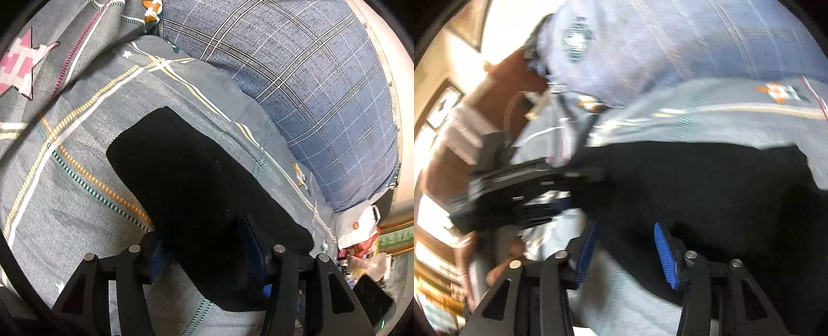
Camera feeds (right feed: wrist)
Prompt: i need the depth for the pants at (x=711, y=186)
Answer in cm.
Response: Approximately 12.1 cm

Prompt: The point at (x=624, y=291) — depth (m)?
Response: Approximately 0.139 m

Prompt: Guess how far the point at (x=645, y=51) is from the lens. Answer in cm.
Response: Approximately 27.0 cm

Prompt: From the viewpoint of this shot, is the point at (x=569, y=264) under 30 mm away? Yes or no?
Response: No

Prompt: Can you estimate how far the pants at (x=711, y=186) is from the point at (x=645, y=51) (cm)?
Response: Approximately 34.0 cm

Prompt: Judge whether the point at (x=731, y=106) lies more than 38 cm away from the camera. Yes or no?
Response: No

